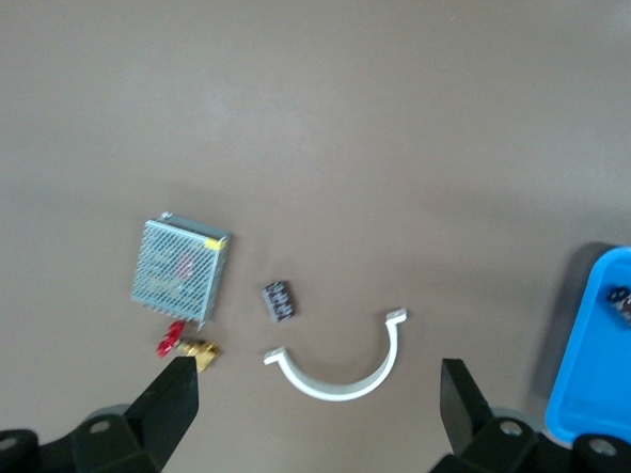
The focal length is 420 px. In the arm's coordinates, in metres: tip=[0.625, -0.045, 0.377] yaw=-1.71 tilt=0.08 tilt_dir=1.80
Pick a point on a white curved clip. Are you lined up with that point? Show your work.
White curved clip: pixel (326, 391)
Where the gripper would land: (359, 237)
Offset right in the image ≈ -0.048 m
Offset up in the image ≈ -0.211 m
Image right, in the arm's axes = (cos(yaw), sin(yaw)) = (cos(-1.71), sin(-1.71)) = (-0.139, -0.990)
Image up, in the arm's axes = (-sin(yaw), cos(yaw)) = (0.990, -0.139)
Move = offset right × image right + offset up × image up = -0.048 × (-0.139, -0.990) + (-0.211) × (0.990, -0.139) = (-0.202, 0.077) m
New position = tip + move = (0.625, -0.045) + (-0.202, 0.077) = (0.423, 0.032) m
Length of the move = √((-0.202)² + 0.077²) = 0.216 m
Lined up (within 0.02 m)? 0.216 ≥ 0.02, so no
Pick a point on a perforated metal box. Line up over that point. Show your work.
Perforated metal box: pixel (182, 259)
Where the gripper would land: (359, 237)
Offset right in the image ≈ -0.226 m
Offset up in the image ≈ -0.023 m
Image right, in the arm's axes = (cos(yaw), sin(yaw)) = (cos(-1.71), sin(-1.71)) = (-0.139, -0.990)
Image up, in the arm's axes = (-sin(yaw), cos(yaw)) = (0.990, -0.139)
Move = offset right × image right + offset up × image up = -0.226 × (-0.139, -0.990) + (-0.023) × (0.990, -0.139) = (0.009, 0.227) m
New position = tip + move = (0.625, -0.045) + (0.009, 0.227) = (0.634, 0.182) m
Length of the move = √(0.009² + 0.227²) = 0.227 m
Already lined up (within 0.02 m)? 0.227 ≥ 0.02, so no
